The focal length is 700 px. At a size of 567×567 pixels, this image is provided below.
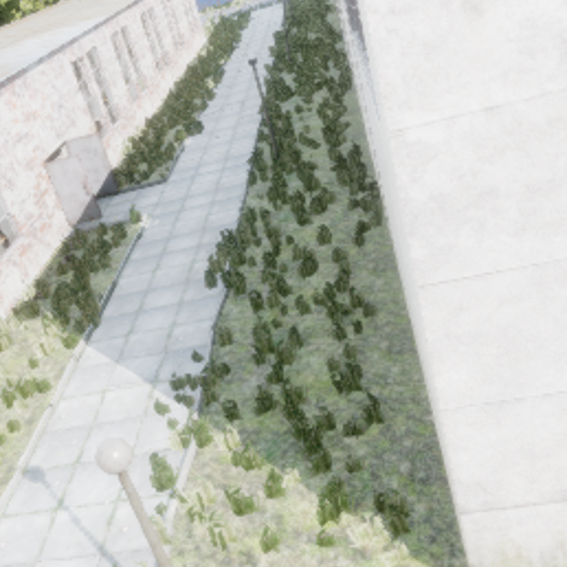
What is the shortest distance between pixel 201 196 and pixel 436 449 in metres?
13.6

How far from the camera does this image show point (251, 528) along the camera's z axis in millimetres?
9404

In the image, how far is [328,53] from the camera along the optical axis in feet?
115

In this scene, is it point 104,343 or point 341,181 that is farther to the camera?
point 341,181

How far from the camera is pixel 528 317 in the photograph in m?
6.15

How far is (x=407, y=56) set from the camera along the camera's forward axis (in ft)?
16.9

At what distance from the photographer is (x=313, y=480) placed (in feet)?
32.6

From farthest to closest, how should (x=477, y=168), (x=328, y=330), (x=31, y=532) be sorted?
(x=328, y=330), (x=31, y=532), (x=477, y=168)

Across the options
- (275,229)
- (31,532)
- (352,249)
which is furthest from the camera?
(275,229)

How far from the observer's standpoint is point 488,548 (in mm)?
7481

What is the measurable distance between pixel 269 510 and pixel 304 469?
2.83 ft

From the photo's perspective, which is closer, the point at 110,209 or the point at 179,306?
the point at 179,306

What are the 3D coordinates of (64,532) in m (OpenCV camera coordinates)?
(-3.26, 3.68, 10.11)

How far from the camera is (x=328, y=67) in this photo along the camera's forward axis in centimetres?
3197

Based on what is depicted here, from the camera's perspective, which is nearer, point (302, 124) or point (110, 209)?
point (110, 209)

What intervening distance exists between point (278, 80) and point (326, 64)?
2.39 meters

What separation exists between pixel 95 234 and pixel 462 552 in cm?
1571

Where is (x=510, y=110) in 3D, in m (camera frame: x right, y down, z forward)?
(1.63, -1.26, 5.32)

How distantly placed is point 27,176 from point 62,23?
13.6 m

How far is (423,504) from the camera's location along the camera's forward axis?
9.14 m

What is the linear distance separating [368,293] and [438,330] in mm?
7840

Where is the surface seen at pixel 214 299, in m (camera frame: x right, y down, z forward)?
(-1.59, 0.36, 15.43)

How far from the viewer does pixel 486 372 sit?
21.1 ft
